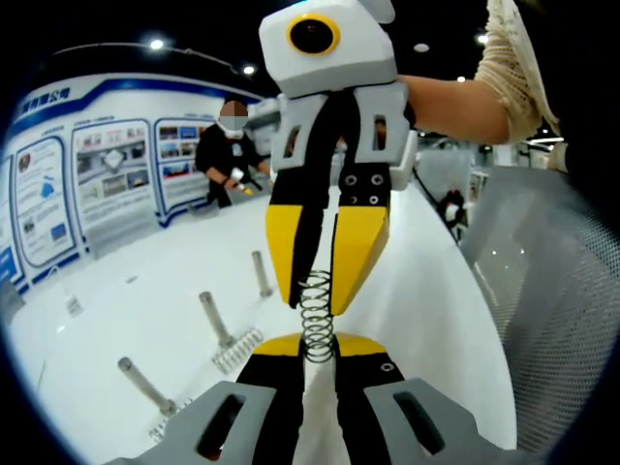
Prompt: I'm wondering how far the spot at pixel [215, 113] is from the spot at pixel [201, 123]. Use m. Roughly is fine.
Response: 0.30 m.

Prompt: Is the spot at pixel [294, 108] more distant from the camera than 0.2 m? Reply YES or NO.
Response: NO.

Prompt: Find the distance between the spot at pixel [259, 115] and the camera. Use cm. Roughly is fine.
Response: 239 cm.

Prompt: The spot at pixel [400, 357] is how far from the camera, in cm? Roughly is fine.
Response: 13 cm.

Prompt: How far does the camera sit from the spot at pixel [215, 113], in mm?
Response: 2243 mm.

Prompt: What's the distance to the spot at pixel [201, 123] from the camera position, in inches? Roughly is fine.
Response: 82 in.

